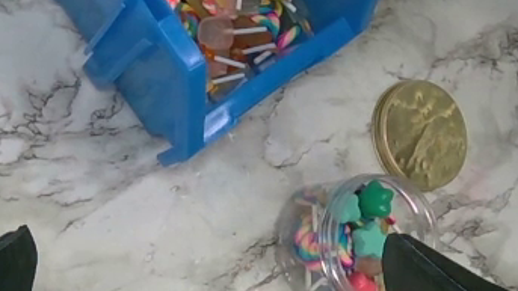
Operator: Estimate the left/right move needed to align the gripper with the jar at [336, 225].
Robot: Estimate: 67mm right.
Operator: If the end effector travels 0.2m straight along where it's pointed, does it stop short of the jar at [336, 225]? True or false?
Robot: false
